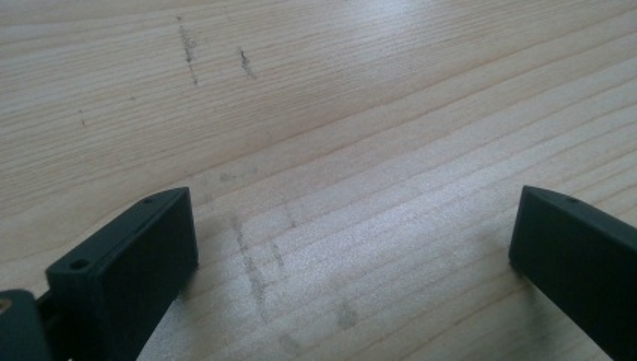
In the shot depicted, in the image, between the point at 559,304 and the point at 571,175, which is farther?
the point at 571,175

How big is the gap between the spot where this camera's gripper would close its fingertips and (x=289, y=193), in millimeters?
20

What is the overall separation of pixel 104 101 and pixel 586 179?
184 millimetres

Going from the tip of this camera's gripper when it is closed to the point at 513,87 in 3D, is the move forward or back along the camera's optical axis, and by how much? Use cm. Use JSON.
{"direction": "forward", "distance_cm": 1.9}

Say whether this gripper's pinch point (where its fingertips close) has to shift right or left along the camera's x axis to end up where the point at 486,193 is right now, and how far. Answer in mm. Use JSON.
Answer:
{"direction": "right", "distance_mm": 49}

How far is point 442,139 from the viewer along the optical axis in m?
0.123

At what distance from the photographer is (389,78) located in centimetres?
13.5

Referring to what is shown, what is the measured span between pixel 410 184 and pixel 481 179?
0.084 ft

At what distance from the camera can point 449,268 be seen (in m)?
0.103

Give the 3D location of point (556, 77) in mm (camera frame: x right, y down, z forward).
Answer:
(99, -43, 135)

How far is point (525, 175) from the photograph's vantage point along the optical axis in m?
0.117

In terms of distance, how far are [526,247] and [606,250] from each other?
0.072 feet

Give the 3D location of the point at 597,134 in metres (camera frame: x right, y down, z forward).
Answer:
(0.107, -0.018, 0.124)

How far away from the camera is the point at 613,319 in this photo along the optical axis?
0.208ft

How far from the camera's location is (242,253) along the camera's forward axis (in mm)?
105

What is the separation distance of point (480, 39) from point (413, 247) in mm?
101

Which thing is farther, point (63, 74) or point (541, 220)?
point (63, 74)

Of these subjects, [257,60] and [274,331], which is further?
[257,60]

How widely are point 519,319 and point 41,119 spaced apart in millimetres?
182

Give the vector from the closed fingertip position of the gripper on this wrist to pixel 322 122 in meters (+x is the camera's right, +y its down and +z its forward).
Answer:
(-0.008, -0.030, 0.012)

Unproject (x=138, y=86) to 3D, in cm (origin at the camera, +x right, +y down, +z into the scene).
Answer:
(-7.3, -3.8, 13.2)

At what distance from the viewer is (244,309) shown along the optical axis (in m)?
0.098

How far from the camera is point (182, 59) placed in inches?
5.43

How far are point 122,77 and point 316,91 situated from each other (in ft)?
0.264

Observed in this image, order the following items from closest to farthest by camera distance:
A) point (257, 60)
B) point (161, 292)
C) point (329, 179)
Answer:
1. point (161, 292)
2. point (329, 179)
3. point (257, 60)

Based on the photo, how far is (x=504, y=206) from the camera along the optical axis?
4.40 inches

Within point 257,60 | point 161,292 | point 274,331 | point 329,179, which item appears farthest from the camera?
point 257,60
